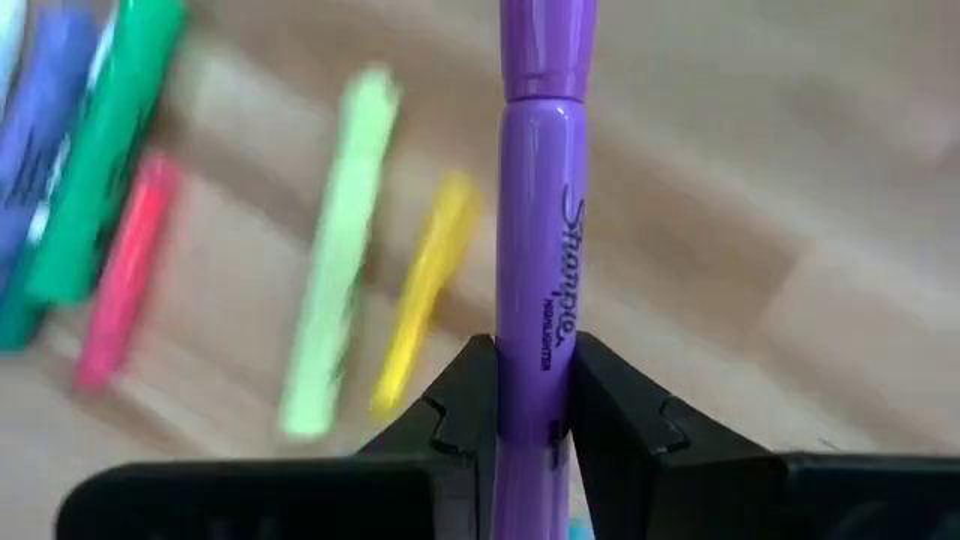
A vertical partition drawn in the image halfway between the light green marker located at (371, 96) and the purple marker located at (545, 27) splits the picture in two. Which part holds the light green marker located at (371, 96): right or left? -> Left
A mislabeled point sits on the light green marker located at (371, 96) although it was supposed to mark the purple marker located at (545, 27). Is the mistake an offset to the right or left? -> Left
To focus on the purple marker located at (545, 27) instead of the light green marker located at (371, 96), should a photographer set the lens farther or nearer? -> Nearer
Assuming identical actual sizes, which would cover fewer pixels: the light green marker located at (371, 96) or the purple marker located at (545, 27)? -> The light green marker
